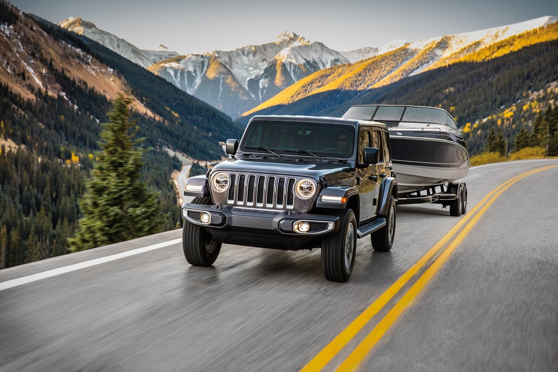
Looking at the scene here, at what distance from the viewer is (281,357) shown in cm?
397

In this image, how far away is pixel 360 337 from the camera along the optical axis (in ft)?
14.7

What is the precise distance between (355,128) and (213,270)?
2670 millimetres

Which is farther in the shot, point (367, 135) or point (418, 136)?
point (418, 136)

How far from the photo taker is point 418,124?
12812 millimetres

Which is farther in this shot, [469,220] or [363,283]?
[469,220]

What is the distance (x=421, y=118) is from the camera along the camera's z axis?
12984mm

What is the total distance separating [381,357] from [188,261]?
3.28 meters

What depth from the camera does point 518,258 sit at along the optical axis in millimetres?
8047

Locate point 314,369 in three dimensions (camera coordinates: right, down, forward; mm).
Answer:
(248, 1274, 3754)

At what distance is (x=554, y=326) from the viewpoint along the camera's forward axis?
4848 millimetres

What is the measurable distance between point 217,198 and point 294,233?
1.09 m

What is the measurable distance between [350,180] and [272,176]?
1.17m

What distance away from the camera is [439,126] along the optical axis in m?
12.7

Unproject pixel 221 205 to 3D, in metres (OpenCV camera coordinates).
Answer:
(-0.65, 0.22, 6.14)

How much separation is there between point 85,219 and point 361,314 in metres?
7.81

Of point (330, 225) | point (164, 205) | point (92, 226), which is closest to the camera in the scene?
point (330, 225)

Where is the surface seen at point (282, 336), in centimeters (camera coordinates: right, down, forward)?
(3, 123, 445)

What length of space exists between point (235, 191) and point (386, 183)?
289cm

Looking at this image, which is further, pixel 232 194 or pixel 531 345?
pixel 232 194

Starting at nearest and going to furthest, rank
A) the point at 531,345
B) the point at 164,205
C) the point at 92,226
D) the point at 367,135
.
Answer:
the point at 531,345 < the point at 367,135 < the point at 92,226 < the point at 164,205

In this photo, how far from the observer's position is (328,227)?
5750 mm

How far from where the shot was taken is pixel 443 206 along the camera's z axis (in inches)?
528
